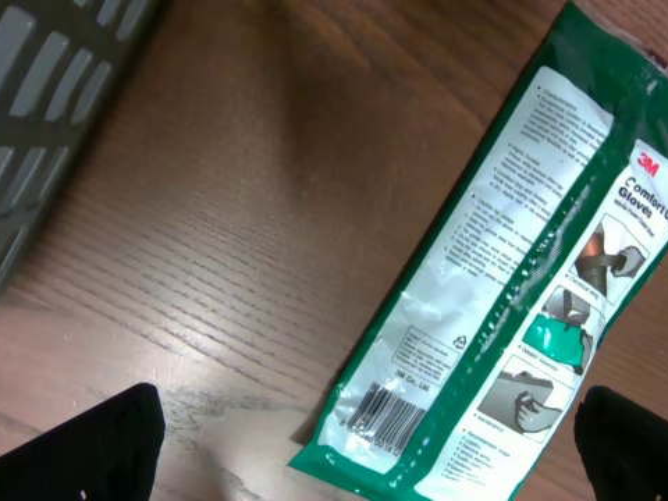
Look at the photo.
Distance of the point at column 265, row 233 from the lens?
24.3 cm
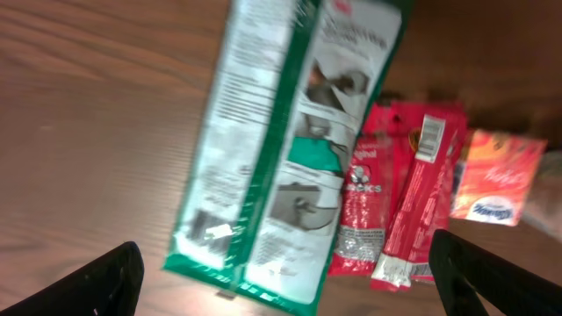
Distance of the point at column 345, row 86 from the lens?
21.5 cm
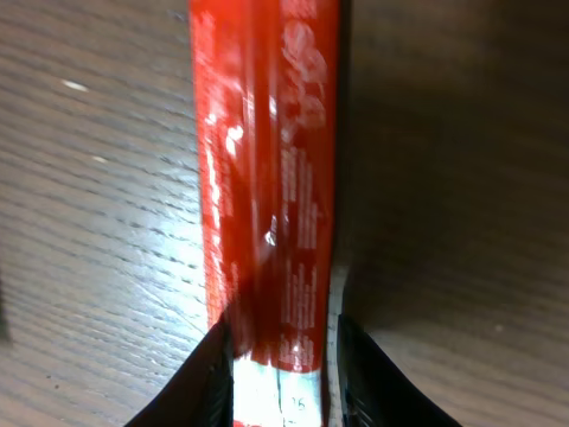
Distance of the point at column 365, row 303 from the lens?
9.7 cm
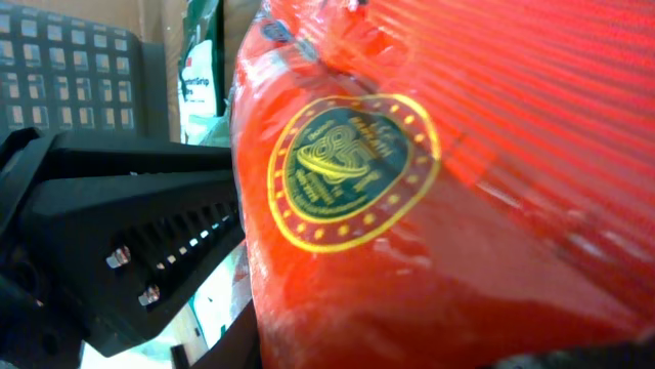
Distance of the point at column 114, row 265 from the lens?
10.1 cm
